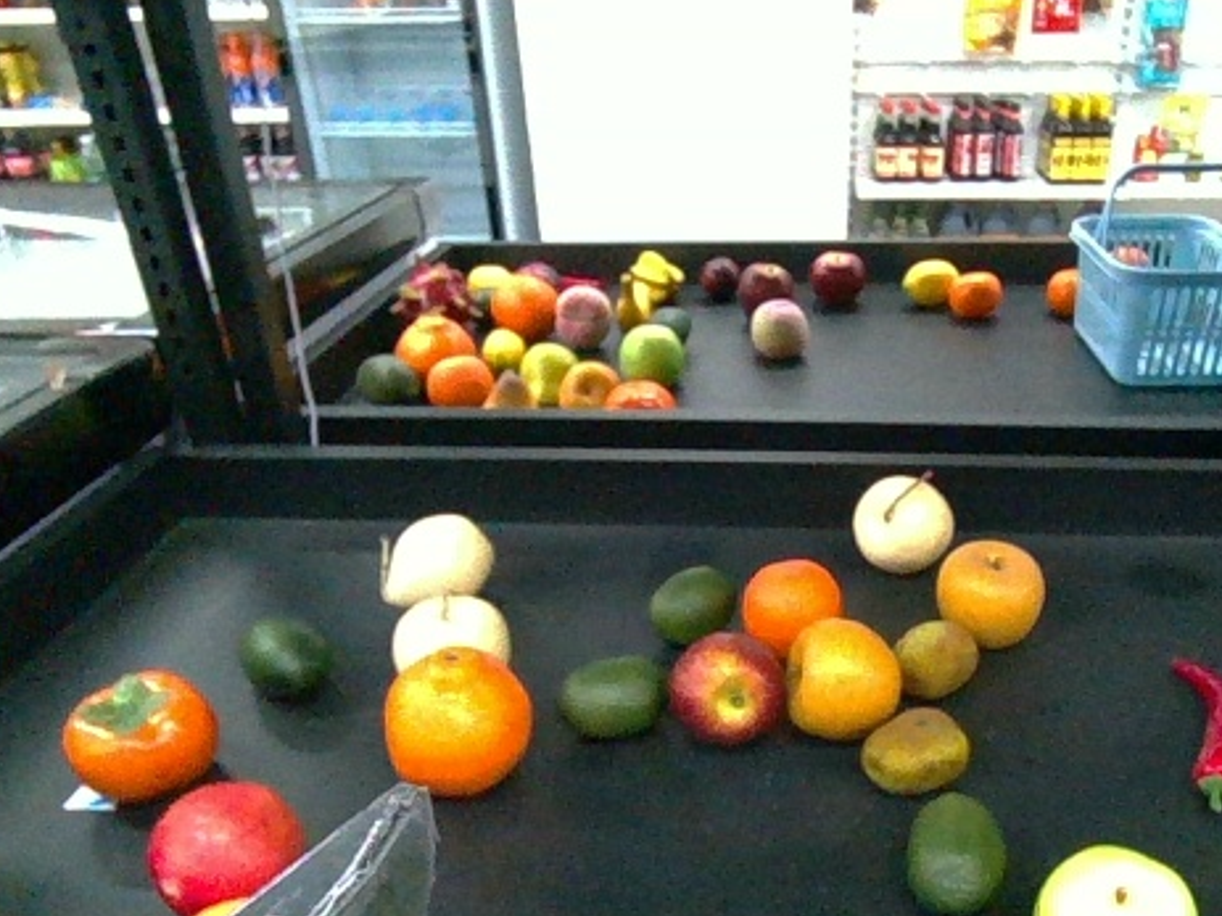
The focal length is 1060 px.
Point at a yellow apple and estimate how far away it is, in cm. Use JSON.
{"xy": [993, 592], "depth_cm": 85.3}
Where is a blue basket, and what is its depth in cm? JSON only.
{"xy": [1175, 294], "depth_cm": 133.9}
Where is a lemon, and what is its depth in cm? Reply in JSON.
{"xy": [932, 283], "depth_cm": 170.5}
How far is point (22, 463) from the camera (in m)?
0.902
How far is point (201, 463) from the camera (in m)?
1.045
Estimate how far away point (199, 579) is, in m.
0.967
